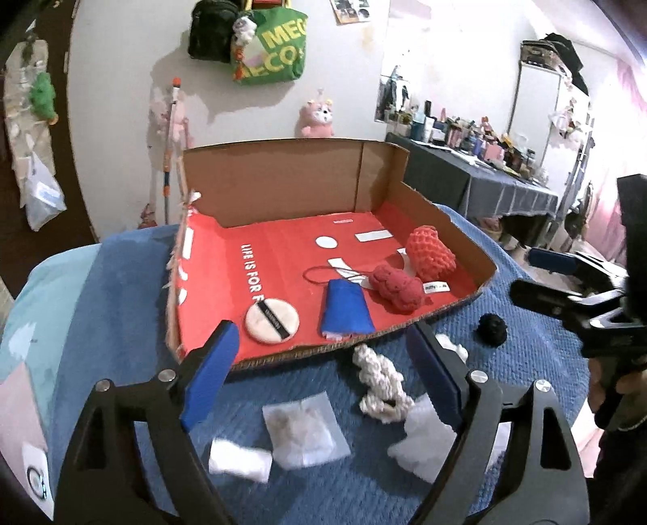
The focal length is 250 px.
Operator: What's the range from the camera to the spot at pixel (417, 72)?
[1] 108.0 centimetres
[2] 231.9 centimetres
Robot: 1
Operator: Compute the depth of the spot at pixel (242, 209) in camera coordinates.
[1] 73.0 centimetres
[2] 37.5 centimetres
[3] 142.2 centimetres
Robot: 2
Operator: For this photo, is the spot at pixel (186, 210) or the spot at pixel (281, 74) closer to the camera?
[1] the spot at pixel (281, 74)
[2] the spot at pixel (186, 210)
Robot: 2
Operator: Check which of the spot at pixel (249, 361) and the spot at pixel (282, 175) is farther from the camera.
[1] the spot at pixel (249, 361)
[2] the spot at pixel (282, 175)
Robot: 2
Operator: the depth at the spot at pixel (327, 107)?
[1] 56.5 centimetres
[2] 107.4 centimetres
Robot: 2
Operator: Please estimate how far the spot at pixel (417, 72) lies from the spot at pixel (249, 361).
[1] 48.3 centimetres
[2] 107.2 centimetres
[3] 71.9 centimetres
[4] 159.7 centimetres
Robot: 4
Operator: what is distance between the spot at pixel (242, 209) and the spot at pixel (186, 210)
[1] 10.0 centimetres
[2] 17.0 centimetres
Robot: 1
